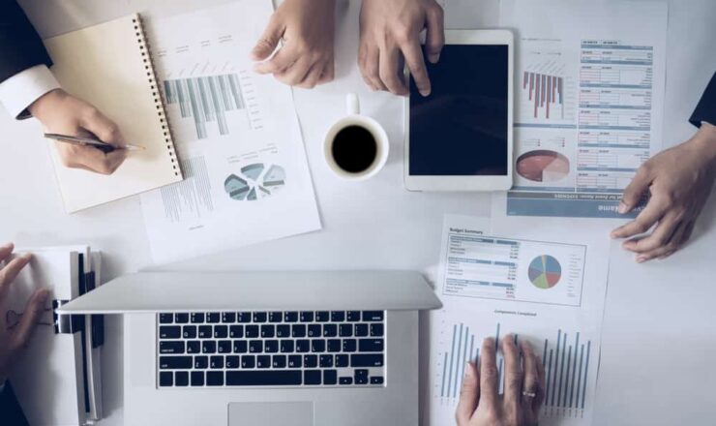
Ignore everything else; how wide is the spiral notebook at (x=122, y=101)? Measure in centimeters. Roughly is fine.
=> 15 cm
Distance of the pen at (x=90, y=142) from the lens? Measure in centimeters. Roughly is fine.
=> 78 cm
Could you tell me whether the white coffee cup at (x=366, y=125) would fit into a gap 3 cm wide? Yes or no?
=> no
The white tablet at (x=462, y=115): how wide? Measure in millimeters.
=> 133 mm
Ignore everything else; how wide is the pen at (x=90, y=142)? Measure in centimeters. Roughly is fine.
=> 1 cm
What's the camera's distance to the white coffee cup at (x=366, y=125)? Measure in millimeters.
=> 776 mm
